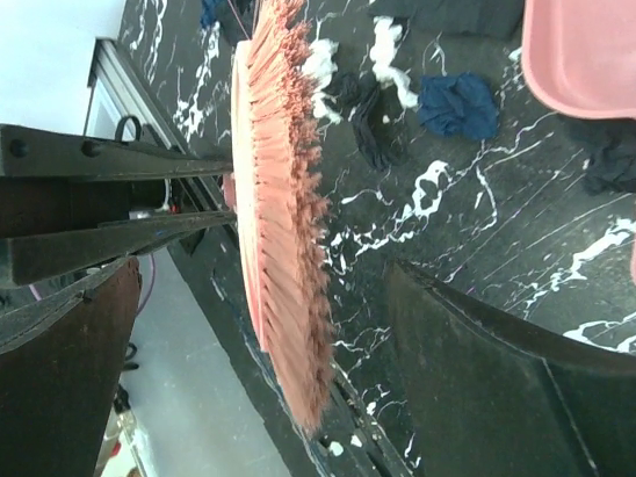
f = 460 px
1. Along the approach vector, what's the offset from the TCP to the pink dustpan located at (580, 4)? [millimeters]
Close to 153 mm.
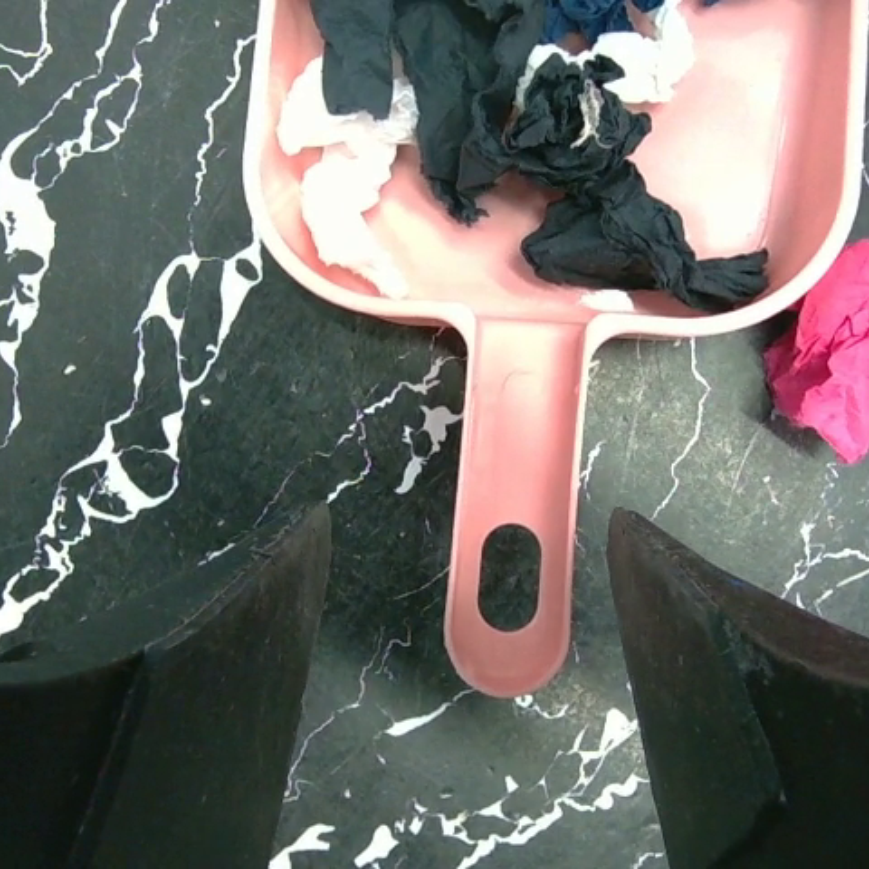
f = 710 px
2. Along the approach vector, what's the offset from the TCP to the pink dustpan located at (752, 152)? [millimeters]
Close to 89 mm.
